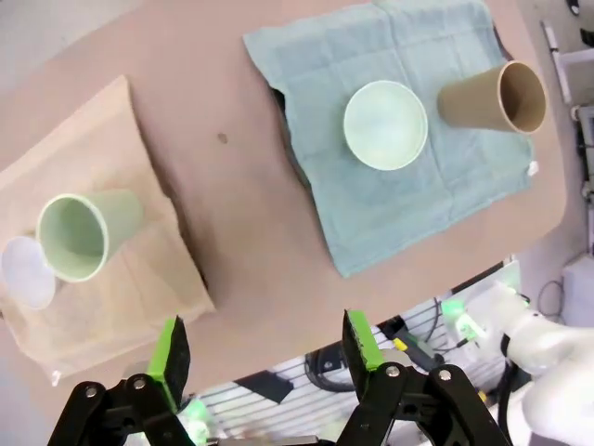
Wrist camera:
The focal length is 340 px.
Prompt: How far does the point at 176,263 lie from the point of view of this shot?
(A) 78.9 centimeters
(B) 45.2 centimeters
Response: (B) 45.2 centimeters

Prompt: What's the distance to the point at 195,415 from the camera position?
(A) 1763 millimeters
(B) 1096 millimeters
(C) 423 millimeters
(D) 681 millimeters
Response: (D) 681 millimeters

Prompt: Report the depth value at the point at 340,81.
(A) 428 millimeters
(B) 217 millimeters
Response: (A) 428 millimeters

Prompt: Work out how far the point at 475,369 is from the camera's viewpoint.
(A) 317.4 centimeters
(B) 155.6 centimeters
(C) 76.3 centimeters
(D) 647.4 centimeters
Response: (C) 76.3 centimeters

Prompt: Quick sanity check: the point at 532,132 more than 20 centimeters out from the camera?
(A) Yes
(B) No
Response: (A) Yes

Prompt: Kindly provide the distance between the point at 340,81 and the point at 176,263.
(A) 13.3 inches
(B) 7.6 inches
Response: (A) 13.3 inches

